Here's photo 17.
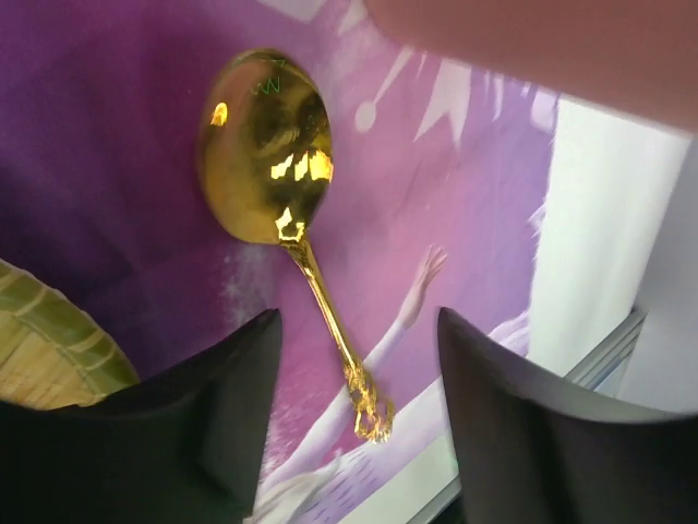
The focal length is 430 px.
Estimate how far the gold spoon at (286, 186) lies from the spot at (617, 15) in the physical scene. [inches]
Somewhere around 3 in.
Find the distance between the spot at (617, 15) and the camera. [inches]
Somewhere near 3 in.
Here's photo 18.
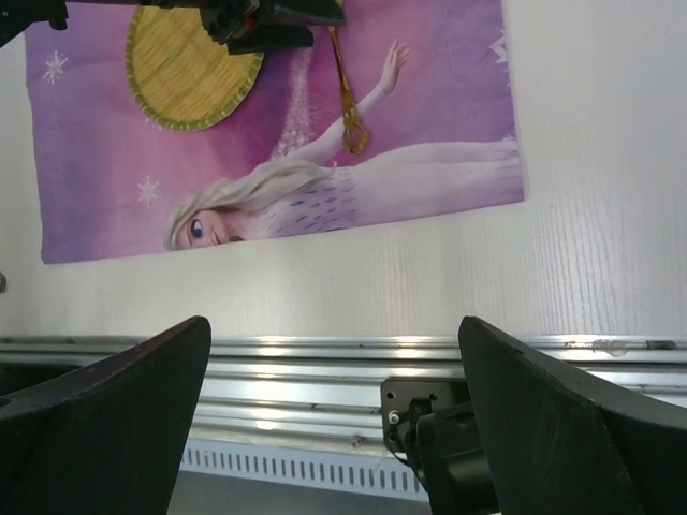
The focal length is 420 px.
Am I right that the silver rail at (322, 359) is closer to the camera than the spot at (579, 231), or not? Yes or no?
no
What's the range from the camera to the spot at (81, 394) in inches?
The depth is 3 in.
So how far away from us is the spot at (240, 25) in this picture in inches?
It's 13 in away.
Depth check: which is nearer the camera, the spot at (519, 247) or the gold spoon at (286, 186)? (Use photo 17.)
I'd say the gold spoon at (286, 186).
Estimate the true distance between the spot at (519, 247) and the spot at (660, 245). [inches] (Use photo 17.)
The distance is about 13 in.
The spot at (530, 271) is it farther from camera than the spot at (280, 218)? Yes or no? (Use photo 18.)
no
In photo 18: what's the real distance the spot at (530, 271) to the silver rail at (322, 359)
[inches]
Around 8 in.
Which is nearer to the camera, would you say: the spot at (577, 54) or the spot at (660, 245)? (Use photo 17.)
The closer one is the spot at (577, 54).
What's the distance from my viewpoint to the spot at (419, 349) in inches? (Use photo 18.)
16 in or so.
